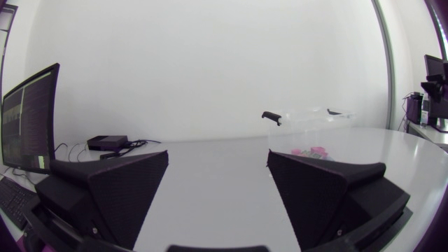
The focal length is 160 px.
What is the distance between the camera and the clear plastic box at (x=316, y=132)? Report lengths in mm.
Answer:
The camera is separated from the clear plastic box at (x=316, y=132) by 341mm.
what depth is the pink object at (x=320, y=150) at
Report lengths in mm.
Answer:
Relative to the camera, the pink object at (x=320, y=150) sits at a depth of 360mm.
